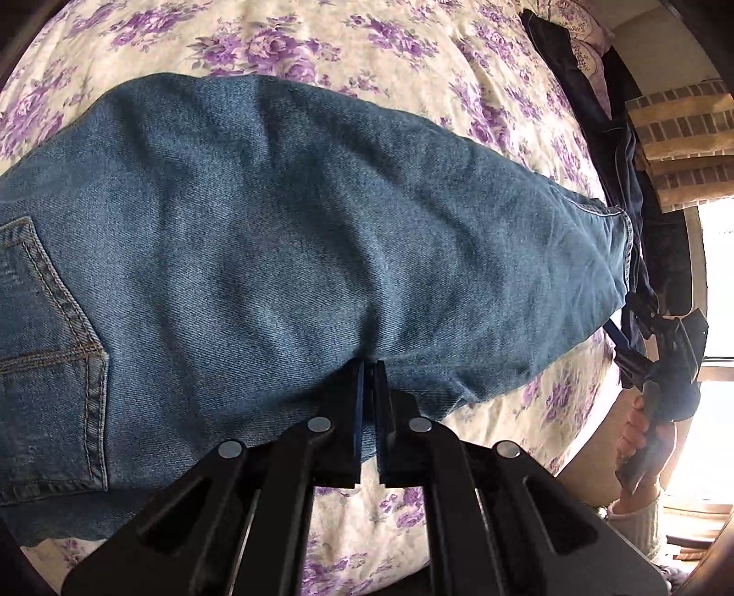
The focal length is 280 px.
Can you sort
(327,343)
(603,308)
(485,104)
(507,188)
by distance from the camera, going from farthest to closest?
(603,308) > (485,104) > (507,188) > (327,343)

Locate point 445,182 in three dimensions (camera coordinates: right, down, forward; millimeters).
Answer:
(35, -52, 113)

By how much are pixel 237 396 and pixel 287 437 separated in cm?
3.1

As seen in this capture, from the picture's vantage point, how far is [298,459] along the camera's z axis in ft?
0.205

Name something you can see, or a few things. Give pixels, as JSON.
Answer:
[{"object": "bright window", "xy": [715, 321]}, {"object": "floral bedspread", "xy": [348, 41]}]

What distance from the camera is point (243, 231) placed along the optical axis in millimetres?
88

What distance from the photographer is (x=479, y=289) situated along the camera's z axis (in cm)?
13.2

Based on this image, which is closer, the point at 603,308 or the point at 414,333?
the point at 414,333

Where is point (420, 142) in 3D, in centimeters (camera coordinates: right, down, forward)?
(2.3, -6.6, 10.3)

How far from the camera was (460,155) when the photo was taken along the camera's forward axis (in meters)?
0.111

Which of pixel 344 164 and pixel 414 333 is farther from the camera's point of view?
pixel 414 333

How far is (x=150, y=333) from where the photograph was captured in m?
0.075

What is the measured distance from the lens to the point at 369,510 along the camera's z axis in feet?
0.379

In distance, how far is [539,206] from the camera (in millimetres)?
138

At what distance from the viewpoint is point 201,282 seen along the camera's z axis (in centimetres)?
8.3

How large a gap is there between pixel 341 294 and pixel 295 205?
1.42 inches

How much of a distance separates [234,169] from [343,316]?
0.067 metres

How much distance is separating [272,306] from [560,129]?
37.3 centimetres
